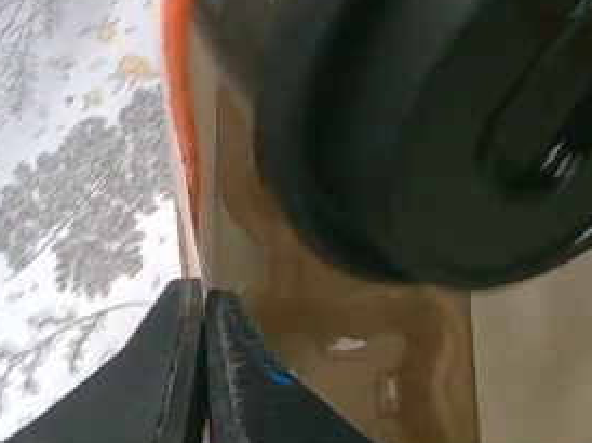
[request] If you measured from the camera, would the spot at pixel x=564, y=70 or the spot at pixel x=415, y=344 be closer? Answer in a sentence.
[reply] The spot at pixel x=564, y=70 sits closer.
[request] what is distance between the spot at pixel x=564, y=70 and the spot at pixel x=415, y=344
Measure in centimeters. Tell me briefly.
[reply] Roughly 23.6 centimetres in a straight line.
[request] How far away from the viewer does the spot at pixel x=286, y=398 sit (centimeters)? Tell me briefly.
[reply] 9.4 centimetres, roughly.
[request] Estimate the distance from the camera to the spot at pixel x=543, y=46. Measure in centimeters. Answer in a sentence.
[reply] The camera is 12.3 centimetres from the spot at pixel x=543, y=46.
